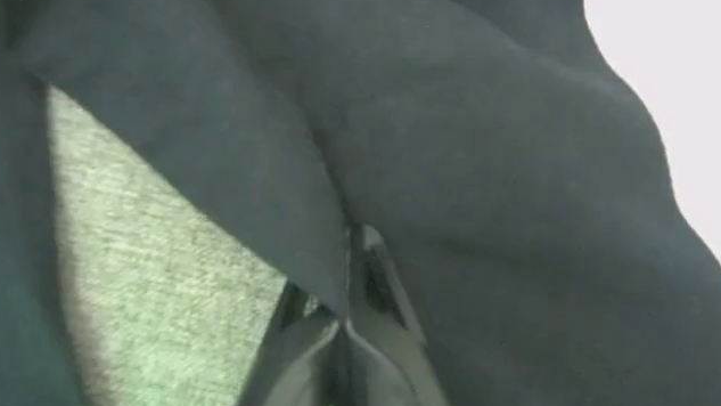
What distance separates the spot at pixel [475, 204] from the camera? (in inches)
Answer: 4.1 in from the camera.
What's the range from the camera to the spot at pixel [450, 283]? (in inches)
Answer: 4.0 in from the camera.
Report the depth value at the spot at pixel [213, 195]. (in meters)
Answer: It's roughly 0.099 m from the lens.
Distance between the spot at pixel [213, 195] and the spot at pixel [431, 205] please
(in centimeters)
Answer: About 3.9 cm apart.
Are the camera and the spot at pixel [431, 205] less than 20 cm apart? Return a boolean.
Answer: True
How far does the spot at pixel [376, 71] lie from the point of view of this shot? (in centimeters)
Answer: That's 10.6 cm.
